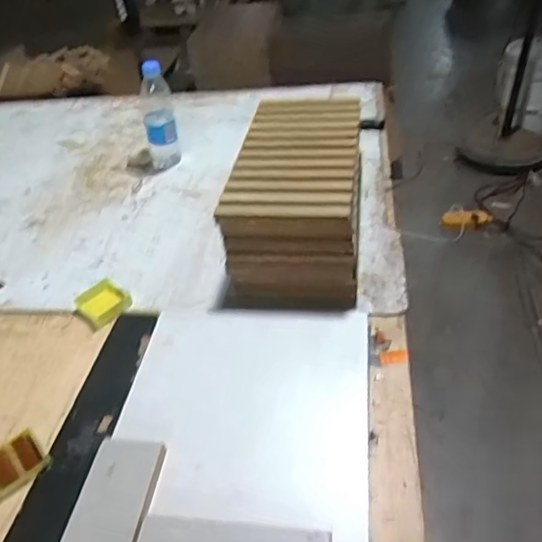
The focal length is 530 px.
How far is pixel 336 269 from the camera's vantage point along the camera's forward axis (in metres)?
0.741

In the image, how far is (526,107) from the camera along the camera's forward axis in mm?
2575

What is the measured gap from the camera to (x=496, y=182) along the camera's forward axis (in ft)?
7.785

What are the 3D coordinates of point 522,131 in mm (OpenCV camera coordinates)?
(1233, -683, 2598)

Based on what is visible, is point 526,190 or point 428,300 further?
point 526,190

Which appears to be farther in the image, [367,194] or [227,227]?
[367,194]

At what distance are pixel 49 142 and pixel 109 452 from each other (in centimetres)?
97.1

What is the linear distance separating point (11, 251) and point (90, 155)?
0.316 metres

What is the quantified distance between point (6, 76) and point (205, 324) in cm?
172.9

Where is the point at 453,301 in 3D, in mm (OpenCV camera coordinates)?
(621, 104, 1802)

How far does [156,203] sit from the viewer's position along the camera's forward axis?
1003 mm

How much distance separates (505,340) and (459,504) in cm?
66.6

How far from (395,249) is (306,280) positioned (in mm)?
185

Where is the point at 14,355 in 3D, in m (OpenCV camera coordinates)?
(-0.371, 0.122, 0.767)

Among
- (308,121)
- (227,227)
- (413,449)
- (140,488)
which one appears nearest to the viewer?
(140,488)

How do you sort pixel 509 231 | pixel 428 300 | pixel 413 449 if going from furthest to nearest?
pixel 509 231, pixel 428 300, pixel 413 449

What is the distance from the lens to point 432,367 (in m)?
1.641

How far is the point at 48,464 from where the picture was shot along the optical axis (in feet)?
2.067

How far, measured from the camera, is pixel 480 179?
2.360 metres

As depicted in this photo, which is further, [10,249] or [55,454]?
[10,249]

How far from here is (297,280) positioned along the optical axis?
0.766 meters

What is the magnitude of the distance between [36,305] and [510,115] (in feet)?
7.964

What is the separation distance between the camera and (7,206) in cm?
105.3
